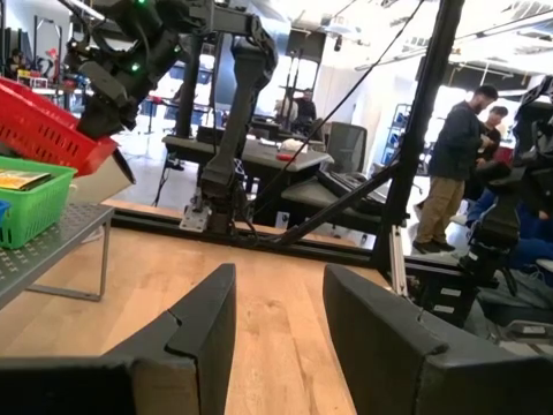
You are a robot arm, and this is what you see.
Query: Range to the green basket at [32, 213]?
A. 33.4 centimetres
B. 20.3 centimetres
Result: A
Query: How much higher or lower than the tool line is the red basket at [12, 113], as seen by the wrist camera? Give it in cm.
Result: up by 1.6 centimetres
Query: left or right for the green basket at [32, 213]
A. left
B. right
Result: A
Query: How far to go forward till I'm level with the red basket at [12, 113]?
A. 17.4 centimetres
B. 67.7 centimetres
C. 34.3 centimetres
Result: C
Query: You're trying to reach the red basket at [12, 113]. Move left or right?
A. left
B. right
Result: A
